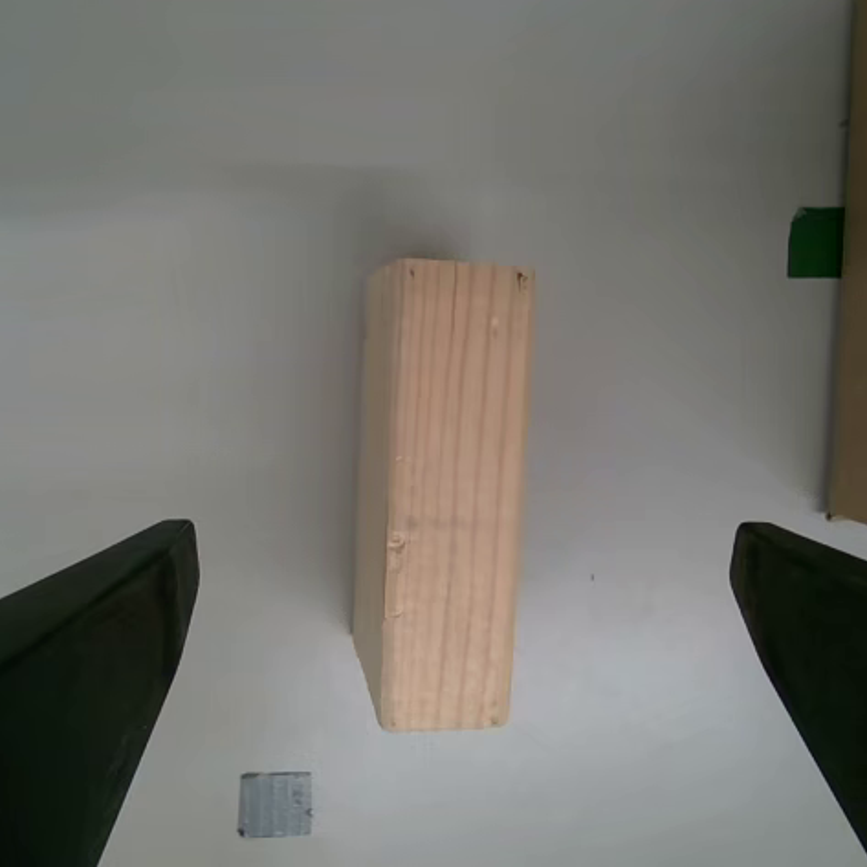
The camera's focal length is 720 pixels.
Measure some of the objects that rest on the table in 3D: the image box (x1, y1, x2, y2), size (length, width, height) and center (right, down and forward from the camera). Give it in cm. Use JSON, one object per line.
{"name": "wooden block", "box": [354, 260, 533, 731], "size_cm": [12.1, 3.9, 6.4], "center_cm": [-0.2, 1.4, 21.7]}

